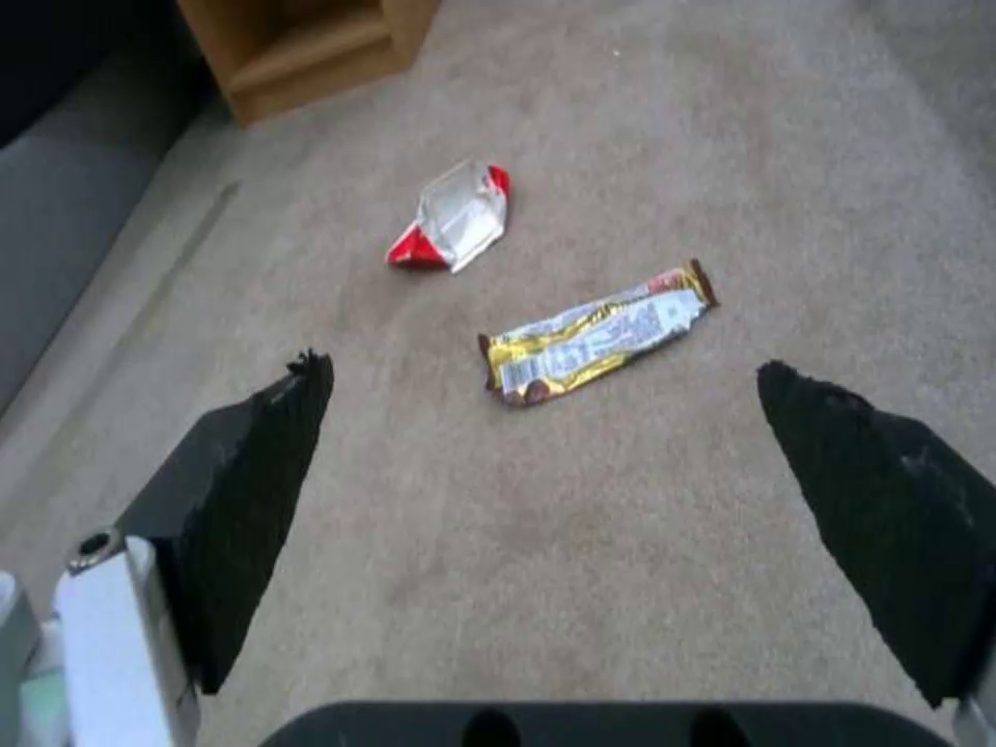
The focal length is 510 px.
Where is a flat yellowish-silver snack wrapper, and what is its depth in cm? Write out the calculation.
Pixel: (597, 334)
Opposite edges: (486, 377), (714, 296)
Size in pixels = sqrt((714 - 486)**2 + (377 - 296)**2) = 242 px
Physical size ~ 20.2 cm
Depth = focal length * physical size / size in pixels = 510 * 20.2 / 242 = 42.6 cm
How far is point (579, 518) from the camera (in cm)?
35.9
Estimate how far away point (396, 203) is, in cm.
68.8
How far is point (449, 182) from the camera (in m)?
0.55
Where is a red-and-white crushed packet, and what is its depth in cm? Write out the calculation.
Pixel: (451, 219)
Opposite edges: (419, 201), (494, 243)
Size in pixels = sqrt((494 - 419)**2 + (243 - 201)**2) = 86 px
Physical size ~ 8.9 cm
Depth = focal length * physical size / size in pixels = 510 * 8.9 / 86 = 52.8 cm
